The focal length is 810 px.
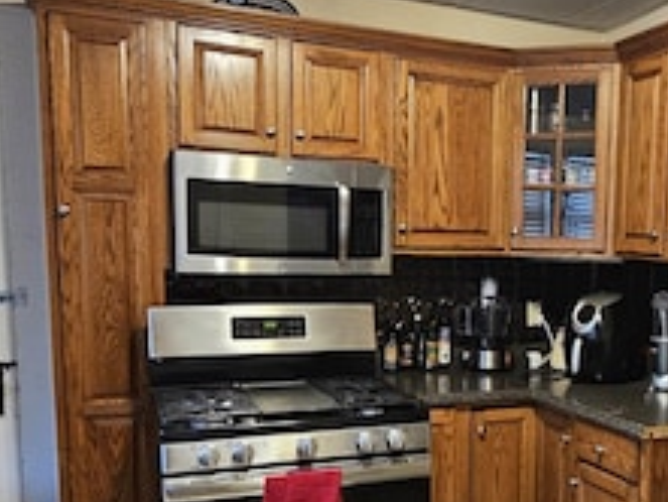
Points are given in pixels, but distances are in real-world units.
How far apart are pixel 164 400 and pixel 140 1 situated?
1299mm

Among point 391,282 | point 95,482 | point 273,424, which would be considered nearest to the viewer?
point 273,424

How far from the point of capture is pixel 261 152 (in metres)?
3.07

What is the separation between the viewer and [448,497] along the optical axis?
9.51 ft

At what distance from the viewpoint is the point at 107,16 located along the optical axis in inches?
116

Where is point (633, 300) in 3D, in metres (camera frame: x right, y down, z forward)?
(1.26, 0.20, 3.25)

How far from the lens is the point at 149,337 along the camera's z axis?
282 cm

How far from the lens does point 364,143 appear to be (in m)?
3.17

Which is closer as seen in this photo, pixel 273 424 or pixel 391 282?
pixel 273 424

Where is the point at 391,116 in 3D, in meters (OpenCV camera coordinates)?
(0.24, -0.50, 3.19)

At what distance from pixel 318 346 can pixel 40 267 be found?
1012 mm

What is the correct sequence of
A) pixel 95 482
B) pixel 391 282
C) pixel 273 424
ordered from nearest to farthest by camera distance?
pixel 273 424, pixel 95 482, pixel 391 282

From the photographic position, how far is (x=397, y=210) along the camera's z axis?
3213mm

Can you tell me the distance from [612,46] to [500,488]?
1.76 metres

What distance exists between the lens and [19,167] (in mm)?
3179

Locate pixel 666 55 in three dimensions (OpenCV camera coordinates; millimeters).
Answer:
(1200, -701, 2852)

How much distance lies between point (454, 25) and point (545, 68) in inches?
22.5

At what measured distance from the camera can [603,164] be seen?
315 cm

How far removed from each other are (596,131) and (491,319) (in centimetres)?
86

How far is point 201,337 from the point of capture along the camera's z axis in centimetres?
286

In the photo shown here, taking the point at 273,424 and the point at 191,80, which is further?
the point at 191,80

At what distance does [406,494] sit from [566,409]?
704 mm

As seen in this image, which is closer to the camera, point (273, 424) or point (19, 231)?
point (273, 424)
